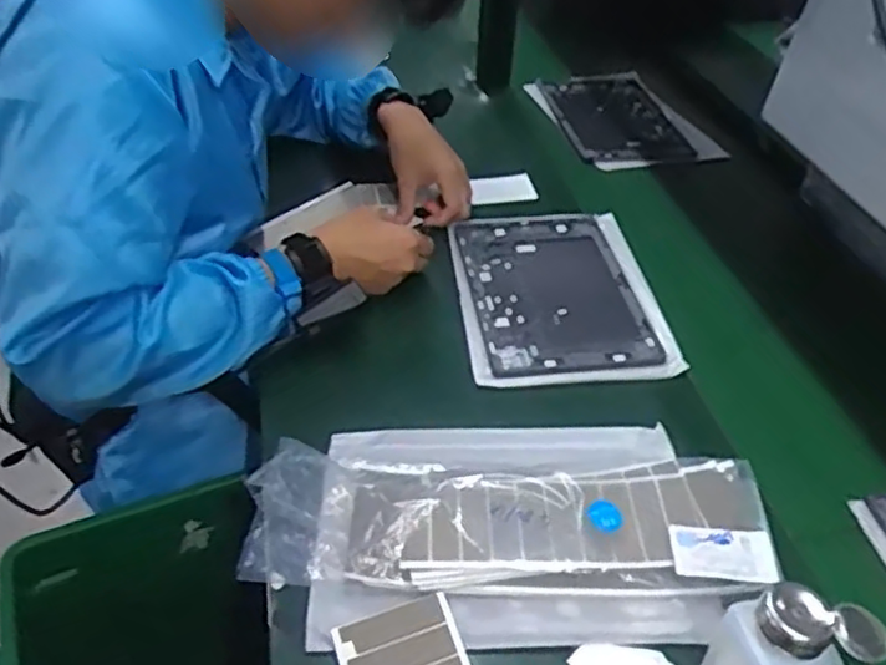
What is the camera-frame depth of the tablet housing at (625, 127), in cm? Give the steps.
Edge pixels: (534, 84), (697, 156)
Physical size across the view ~ 26.0 cm
Size in the image = sqrt((697 - 534)**2 + (156 - 84)**2) = 178 px
Focal length ~ 810 px
Depth = focal length * physical size / size in the image = 810 * 26.0 / 178 = 118.3 cm
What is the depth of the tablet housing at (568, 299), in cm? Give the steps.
Edge pixels: (449, 229), (686, 370)
Physical size across the view ~ 28.8 cm
Size in the image = sqrt((686 - 449)**2 + (370 - 229)**2) = 276 px
Depth = focal length * physical size / size in the image = 810 * 28.8 / 276 = 84.5 cm
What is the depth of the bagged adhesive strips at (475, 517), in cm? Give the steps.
Edge pixels: (255, 510), (768, 527)
Physical size across the view ~ 38.4 cm
Size in the image = sqrt((768 - 255)**2 + (527 - 510)**2) = 513 px
Depth = focal length * physical size / size in the image = 810 * 38.4 / 513 = 60.6 cm
